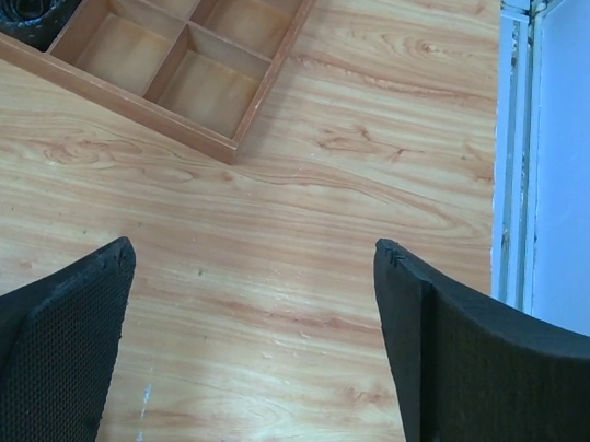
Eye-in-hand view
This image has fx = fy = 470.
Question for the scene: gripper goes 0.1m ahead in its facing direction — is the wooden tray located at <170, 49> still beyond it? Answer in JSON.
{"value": true}

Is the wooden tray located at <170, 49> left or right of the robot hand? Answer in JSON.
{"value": "left"}

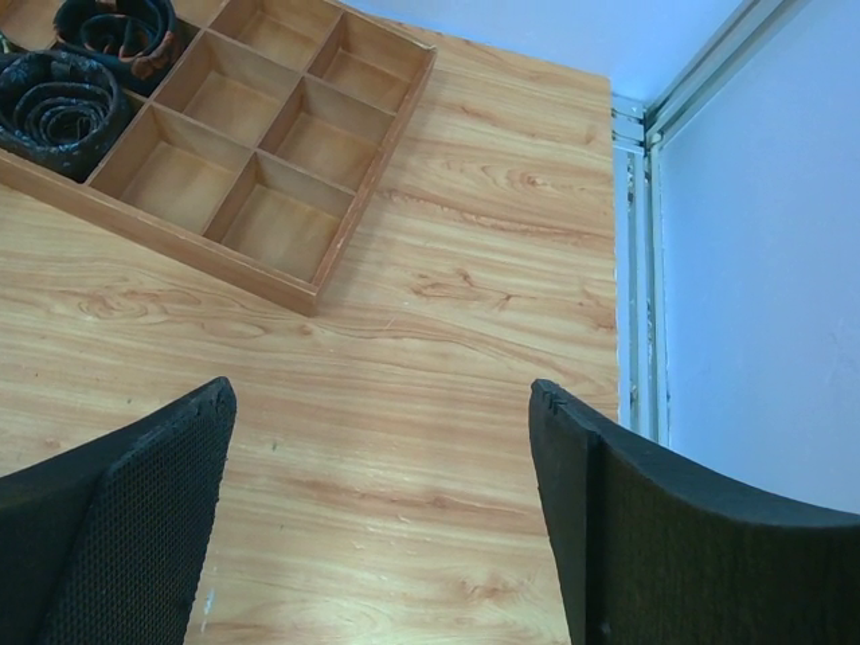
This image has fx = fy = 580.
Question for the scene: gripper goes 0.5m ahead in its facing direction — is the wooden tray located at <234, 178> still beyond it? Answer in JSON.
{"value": false}

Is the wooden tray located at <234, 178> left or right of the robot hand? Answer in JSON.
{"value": "left"}

